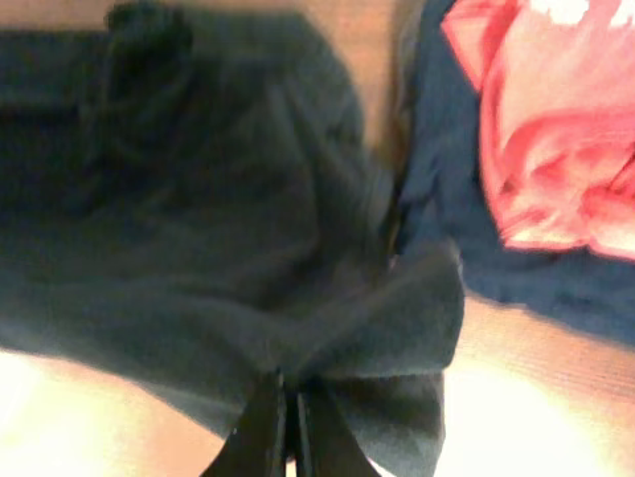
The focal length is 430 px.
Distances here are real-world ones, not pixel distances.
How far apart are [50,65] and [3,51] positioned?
64 millimetres

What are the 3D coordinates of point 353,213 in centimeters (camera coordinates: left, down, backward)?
(-3.2, -2.2, -39.7)

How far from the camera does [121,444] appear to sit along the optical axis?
1.369 ft

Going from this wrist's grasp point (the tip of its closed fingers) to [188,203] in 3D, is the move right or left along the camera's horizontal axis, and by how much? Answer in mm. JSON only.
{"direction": "left", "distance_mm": 123}

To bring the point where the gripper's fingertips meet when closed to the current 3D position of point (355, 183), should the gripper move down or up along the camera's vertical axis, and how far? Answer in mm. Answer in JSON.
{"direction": "up", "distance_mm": 85}

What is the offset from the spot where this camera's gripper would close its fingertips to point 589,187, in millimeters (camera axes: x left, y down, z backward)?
(-202, -71, -226)

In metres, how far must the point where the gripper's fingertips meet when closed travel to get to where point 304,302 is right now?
0.30

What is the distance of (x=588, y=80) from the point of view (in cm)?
32.9

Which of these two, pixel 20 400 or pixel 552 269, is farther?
pixel 20 400

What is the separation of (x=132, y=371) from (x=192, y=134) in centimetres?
24.1

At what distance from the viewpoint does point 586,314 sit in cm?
36.5

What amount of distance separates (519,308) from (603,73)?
0.619 feet

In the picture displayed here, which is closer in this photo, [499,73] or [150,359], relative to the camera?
[499,73]

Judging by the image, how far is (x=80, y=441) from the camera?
419 millimetres

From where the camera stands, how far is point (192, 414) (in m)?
0.41

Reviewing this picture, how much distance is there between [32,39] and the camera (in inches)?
17.38

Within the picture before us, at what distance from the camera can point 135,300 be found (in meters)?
0.40

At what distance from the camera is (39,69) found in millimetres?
435

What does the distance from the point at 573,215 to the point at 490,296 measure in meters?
0.09

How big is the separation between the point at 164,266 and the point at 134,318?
5.6 cm

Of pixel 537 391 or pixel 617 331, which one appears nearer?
pixel 617 331

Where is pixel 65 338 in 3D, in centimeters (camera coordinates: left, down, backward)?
(24.9, 9.9, -40.7)

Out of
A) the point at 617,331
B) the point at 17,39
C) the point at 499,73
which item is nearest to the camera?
the point at 499,73

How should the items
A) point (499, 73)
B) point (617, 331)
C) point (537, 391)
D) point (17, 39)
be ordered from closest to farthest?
point (499, 73) → point (617, 331) → point (537, 391) → point (17, 39)

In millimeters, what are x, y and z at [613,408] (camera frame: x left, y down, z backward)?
(-264, 152, -399)

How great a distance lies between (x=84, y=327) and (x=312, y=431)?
408 mm

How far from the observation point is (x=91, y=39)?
1.422ft
